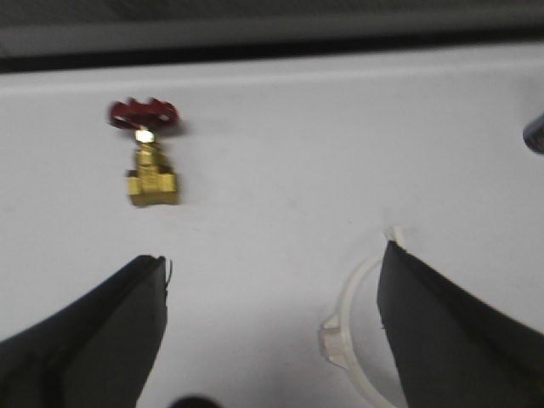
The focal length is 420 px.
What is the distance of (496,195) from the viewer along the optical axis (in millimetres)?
346

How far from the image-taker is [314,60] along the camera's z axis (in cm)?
37.6

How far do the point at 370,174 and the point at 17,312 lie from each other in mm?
277

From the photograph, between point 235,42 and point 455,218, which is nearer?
point 455,218

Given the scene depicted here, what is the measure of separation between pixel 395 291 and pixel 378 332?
0.681 ft

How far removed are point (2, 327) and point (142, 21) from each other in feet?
0.771

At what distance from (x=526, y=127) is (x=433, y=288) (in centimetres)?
33.6

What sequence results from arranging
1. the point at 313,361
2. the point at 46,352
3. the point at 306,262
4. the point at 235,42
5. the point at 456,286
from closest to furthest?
the point at 46,352 < the point at 456,286 < the point at 313,361 < the point at 306,262 < the point at 235,42

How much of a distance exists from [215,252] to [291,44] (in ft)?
0.634

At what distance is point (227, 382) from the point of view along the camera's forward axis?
0.281 m

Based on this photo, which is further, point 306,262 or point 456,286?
point 306,262

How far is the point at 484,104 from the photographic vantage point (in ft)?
1.232

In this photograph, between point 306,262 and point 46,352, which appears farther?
point 306,262

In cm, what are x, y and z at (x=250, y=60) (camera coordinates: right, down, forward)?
(-2.0, -11.0, 37.0)

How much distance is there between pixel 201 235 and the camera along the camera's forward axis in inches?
12.35

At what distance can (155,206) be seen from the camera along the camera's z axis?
1.044ft

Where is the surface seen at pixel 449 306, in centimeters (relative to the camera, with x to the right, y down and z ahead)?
(3.6, 2.5, 8.5)

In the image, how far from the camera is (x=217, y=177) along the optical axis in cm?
33.0

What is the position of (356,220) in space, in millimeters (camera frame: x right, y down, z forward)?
(66, 28, 328)

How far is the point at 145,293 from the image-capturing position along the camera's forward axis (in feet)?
0.324

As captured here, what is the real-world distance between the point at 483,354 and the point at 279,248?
24.7cm

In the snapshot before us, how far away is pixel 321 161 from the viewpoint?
34.3cm

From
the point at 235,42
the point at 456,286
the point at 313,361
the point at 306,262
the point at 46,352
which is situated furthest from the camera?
the point at 235,42
